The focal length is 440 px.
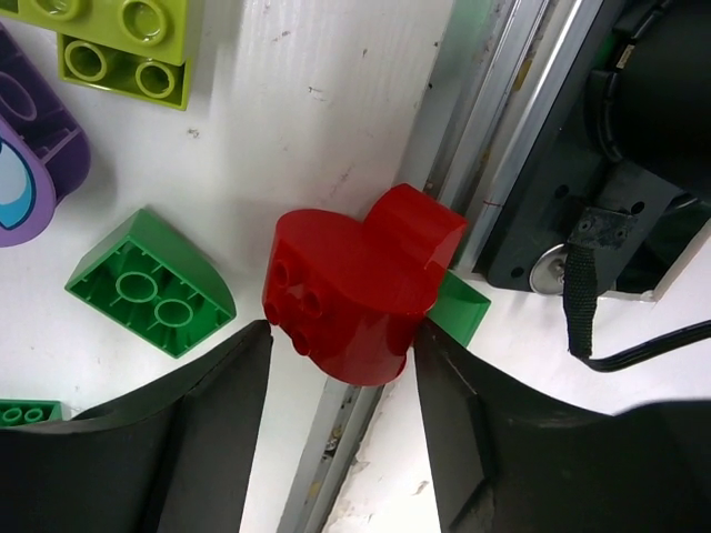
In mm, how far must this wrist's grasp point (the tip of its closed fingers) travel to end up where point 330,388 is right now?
98

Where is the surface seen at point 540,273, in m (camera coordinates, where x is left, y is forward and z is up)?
(-0.083, 0.199, -0.002)

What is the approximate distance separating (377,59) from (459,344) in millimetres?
94

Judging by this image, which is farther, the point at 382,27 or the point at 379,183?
the point at 379,183

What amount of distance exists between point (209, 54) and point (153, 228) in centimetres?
5.9

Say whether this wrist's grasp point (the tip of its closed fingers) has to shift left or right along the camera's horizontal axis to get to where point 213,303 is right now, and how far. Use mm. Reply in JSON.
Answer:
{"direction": "left", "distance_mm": 46}

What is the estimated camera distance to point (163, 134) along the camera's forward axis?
0.467 feet

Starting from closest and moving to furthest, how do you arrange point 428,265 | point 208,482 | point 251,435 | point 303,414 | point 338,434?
1. point 208,482
2. point 251,435
3. point 428,265
4. point 303,414
5. point 338,434

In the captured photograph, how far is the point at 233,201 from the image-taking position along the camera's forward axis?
6.30 inches

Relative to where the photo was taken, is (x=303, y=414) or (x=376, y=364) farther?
(x=303, y=414)

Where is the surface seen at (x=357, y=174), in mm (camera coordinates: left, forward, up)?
(0, 163, 35)

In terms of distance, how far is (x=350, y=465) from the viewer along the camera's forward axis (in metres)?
0.273

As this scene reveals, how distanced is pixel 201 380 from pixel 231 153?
0.087 m

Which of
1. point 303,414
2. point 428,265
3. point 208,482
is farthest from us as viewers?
point 303,414

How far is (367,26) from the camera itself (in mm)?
135

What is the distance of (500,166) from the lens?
0.601 feet

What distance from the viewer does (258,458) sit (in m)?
0.253

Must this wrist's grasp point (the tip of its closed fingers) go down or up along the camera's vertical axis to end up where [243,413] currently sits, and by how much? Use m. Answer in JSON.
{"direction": "down", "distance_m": 0.018}

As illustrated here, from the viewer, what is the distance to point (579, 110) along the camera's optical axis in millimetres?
162

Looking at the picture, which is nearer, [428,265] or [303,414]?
[428,265]

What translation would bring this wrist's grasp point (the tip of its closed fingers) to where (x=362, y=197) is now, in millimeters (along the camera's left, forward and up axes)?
(-7, 19, 47)

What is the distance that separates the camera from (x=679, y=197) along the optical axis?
200mm

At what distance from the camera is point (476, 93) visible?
0.171m

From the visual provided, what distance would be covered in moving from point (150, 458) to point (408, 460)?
241mm

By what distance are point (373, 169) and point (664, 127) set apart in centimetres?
9.2

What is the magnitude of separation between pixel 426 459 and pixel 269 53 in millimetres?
248

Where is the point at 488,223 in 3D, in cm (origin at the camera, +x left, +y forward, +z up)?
(-5.8, 19.4, 2.0)
